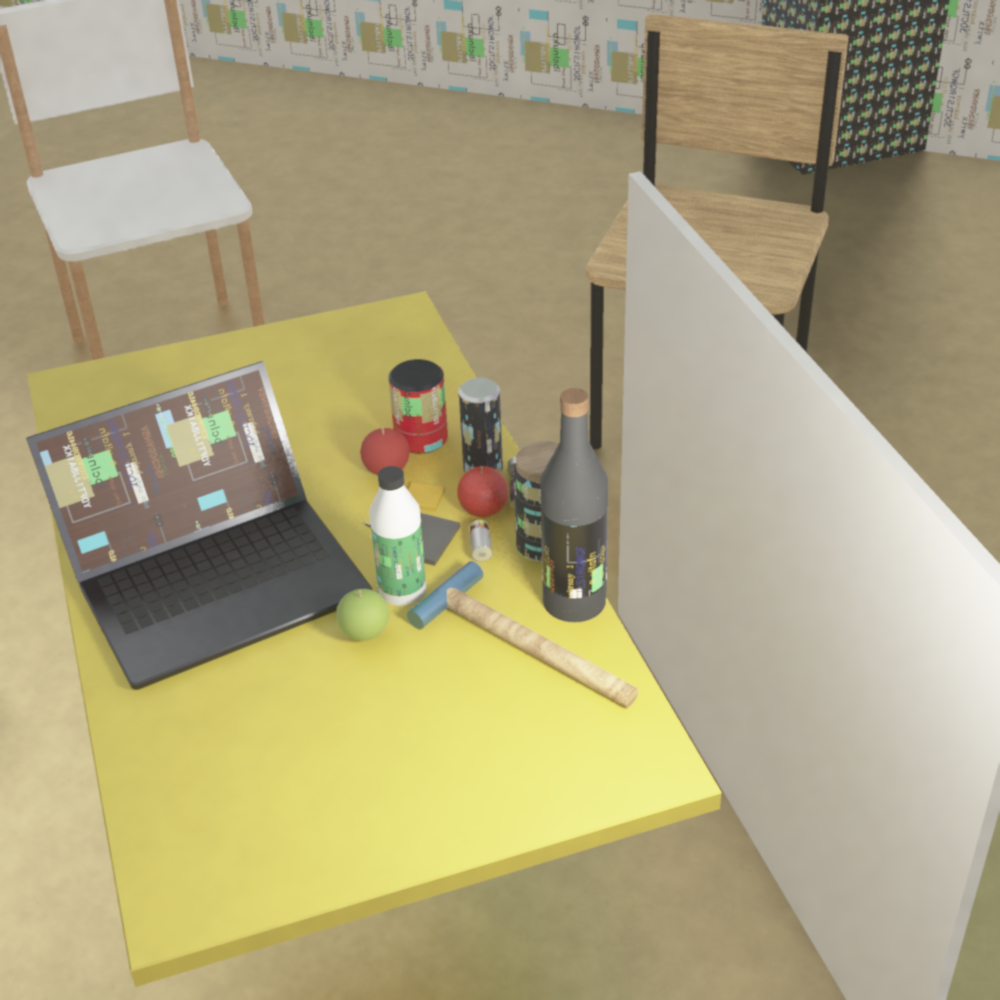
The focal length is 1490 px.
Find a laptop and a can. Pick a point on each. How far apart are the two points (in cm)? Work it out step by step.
Laptop: pixel (190, 524), depth ≈ 187.6 cm
Can: pixel (419, 404), depth ≈ 196.6 cm
Offset in the image plane ≈ 32.4 cm
Depth offset = 196.6 - 187.6 = 9.0 cm
Straight-line distance = sqrt(offset in the image plane^2 + depth offset^2) = sqrt(32.4^2 + 9.0^2) = 33.6 cm
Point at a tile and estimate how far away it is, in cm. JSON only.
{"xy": [426, 495], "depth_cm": 194.4}
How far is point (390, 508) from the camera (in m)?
1.709
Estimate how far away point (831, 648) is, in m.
2.043
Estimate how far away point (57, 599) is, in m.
3.044
